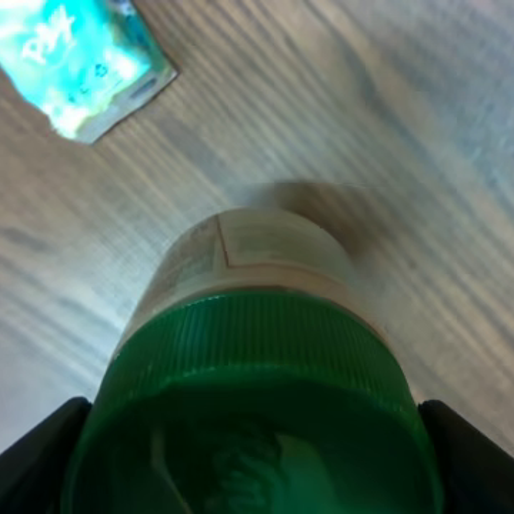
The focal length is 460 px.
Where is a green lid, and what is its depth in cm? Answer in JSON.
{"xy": [253, 366], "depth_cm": 7.0}
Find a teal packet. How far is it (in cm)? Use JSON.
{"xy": [76, 50], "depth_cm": 16.5}
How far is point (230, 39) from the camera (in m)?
0.182
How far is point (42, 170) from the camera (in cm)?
21.5
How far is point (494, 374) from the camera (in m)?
0.195
